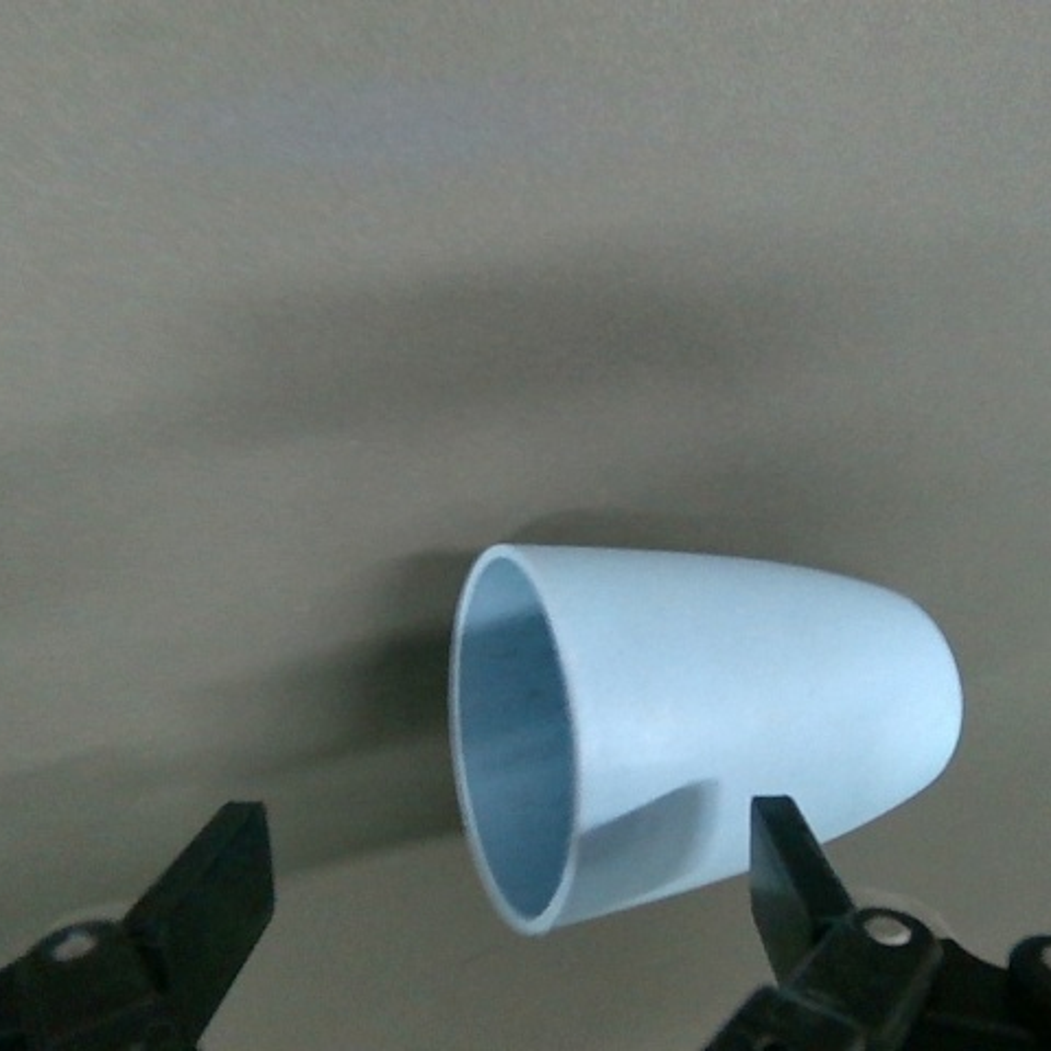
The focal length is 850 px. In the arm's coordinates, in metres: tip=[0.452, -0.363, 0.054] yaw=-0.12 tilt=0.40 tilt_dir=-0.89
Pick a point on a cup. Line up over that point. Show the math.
Cup: at (636, 690)
Going straight down, the gripper lands at: (476, 749)
Gap right in the image ~ 0.022 m
Gap up in the image ~ 0.039 m
Image right, in the arm's axes = (cos(yaw), sin(yaw)) = (cos(-0.12), sin(-0.12)) = (0.993, -0.120)
Image up, in the arm's axes = (-sin(yaw), cos(yaw)) = (0.120, 0.993)
Move = gap right * image right + gap up * image up = 0.022 * (0.993, -0.120) + 0.039 * (0.120, 0.993) = (0.027, 0.036) m
Target = tip + move = (0.452, -0.363) + (0.027, 0.036) = (0.479, -0.327) m
Length of the move = sqrt(0.027**2 + 0.036**2) = 0.045 m
Lined up before the move (within 0.02 m)? 0.045 >= 0.02, so no
